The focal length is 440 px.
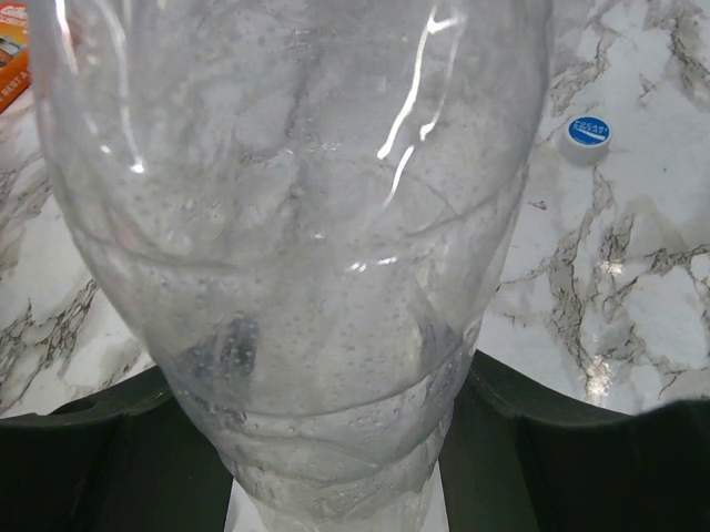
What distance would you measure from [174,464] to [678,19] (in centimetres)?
44.5

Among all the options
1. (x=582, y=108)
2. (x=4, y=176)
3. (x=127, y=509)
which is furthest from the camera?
(x=4, y=176)

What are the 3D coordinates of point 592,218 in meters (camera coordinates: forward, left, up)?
(0.267, -0.145, 0.032)

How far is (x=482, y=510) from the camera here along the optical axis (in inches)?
3.34

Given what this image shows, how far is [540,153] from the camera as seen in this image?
29.6 centimetres

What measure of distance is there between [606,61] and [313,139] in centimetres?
23.2

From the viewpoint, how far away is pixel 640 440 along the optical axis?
0.138 ft

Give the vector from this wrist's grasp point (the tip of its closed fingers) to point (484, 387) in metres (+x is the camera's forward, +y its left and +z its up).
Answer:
(-0.063, -0.031, -0.004)

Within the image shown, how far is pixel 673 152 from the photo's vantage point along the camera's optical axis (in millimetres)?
280

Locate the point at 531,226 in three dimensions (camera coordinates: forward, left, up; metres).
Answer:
(0.271, -0.109, 0.028)

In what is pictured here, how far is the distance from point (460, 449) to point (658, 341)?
18.5cm

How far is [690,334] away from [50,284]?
0.41 m

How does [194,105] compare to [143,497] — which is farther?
[194,105]

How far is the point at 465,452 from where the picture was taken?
0.10m

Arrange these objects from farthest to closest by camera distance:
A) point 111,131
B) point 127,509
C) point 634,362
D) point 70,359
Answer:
point 111,131, point 70,359, point 634,362, point 127,509

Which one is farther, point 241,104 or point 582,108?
point 241,104

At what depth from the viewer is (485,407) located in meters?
0.08

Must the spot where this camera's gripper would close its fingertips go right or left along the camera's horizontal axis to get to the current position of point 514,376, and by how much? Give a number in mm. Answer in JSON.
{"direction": "right", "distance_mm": 40}

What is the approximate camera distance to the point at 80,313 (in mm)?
295

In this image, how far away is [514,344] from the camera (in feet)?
0.78

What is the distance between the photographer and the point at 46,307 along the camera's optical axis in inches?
11.89

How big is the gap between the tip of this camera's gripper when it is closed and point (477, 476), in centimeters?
7.3

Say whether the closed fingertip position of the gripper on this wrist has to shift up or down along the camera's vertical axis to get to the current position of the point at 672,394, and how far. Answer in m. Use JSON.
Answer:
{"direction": "down", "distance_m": 0.043}

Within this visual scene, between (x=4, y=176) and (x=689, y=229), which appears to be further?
(x=4, y=176)

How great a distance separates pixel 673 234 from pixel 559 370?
0.11 m

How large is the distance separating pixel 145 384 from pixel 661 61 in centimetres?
39.5

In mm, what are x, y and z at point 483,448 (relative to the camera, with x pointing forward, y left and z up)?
(83, -24, -34)
